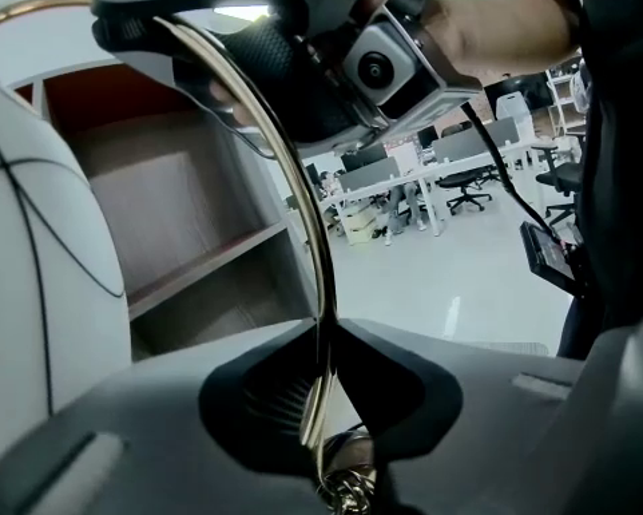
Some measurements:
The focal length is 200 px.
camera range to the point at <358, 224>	101.6 in.
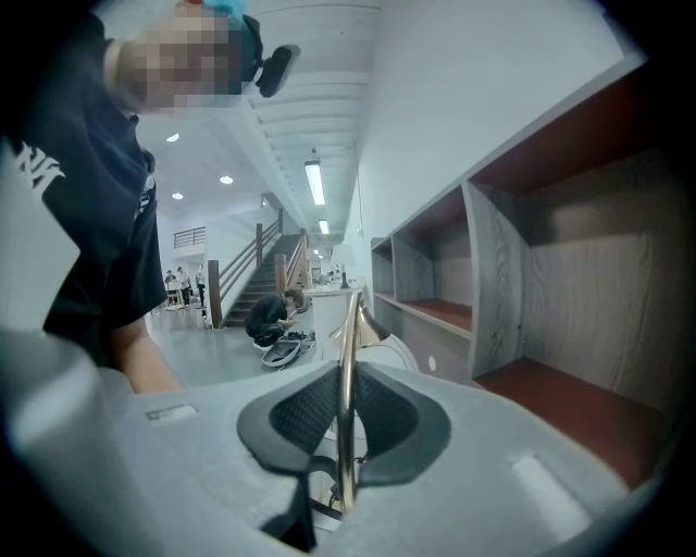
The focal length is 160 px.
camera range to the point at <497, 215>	6.9 in.
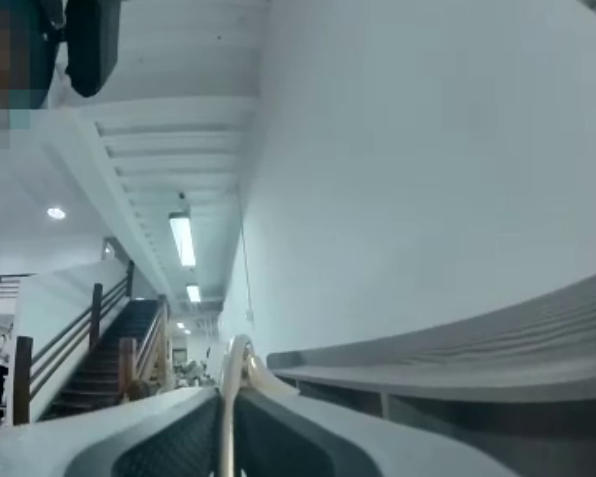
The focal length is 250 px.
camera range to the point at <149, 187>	79.0 in.
